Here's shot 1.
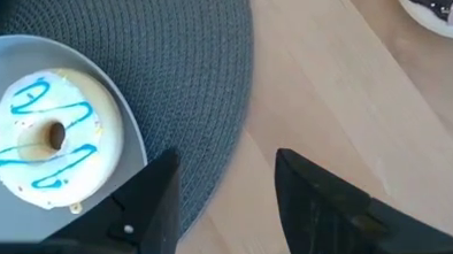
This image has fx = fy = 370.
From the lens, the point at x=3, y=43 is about 23.3 centimetres away.
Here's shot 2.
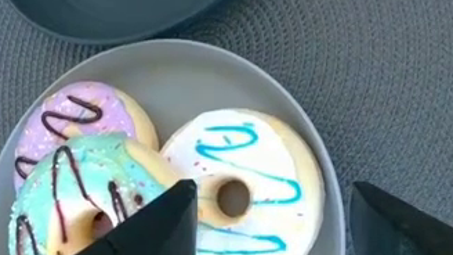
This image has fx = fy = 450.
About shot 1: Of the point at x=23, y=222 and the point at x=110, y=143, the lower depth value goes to the point at x=110, y=143.
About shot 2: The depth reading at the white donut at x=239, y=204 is 20.1 centimetres.
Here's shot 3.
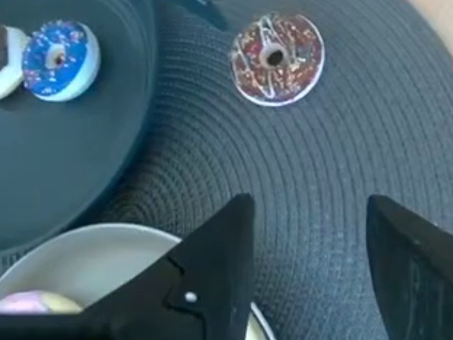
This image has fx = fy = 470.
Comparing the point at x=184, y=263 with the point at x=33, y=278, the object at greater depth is the point at x=33, y=278.
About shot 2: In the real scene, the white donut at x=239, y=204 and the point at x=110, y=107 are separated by 8.0 centimetres, point to point.
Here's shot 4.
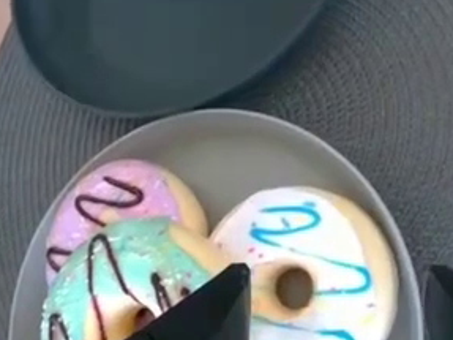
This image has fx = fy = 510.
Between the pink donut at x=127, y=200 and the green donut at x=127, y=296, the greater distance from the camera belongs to the pink donut.
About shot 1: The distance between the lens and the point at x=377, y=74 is 22.3 centimetres.
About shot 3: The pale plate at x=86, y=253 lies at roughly 25.6 centimetres from the camera.
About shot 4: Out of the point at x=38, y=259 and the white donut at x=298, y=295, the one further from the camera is the point at x=38, y=259.
